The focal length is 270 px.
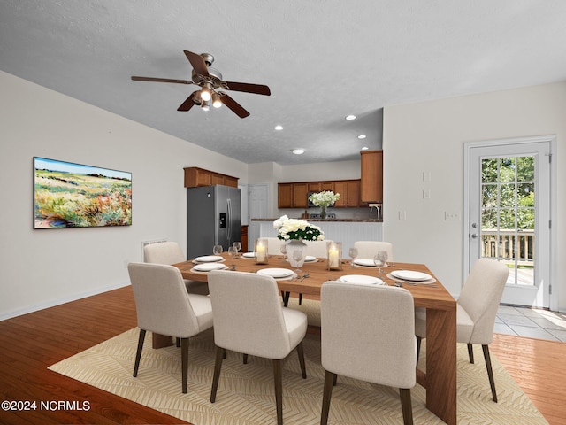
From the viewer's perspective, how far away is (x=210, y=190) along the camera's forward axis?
16.5ft

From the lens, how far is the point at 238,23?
2.05 m

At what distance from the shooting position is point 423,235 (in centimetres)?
347

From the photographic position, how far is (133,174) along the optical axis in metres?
4.13

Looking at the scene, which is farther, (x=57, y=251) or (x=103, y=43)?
(x=57, y=251)

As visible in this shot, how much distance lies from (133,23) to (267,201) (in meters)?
5.32

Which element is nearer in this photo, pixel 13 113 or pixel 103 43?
pixel 103 43

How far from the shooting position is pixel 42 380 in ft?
5.83

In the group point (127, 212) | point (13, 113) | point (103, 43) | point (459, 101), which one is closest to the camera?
point (103, 43)

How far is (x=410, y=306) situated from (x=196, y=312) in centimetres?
132

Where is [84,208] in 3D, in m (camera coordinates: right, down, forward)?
(-2.57, -0.05, 3.46)

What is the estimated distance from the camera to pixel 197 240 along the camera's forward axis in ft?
16.9

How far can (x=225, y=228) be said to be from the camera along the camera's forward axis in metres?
5.30

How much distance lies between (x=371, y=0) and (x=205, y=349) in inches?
114

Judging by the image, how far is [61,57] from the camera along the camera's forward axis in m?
2.47

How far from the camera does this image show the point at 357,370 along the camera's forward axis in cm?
125

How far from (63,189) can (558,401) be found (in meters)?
4.80

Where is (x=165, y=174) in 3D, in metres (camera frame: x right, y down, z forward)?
(-2.08, -0.67, 4.74)

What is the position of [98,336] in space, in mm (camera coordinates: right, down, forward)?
(-1671, 1126, 2424)

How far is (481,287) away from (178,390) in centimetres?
198

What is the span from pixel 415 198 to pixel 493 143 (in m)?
1.07

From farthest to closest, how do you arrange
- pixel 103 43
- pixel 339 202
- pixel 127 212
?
pixel 339 202 → pixel 127 212 → pixel 103 43

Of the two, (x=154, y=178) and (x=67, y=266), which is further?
(x=154, y=178)
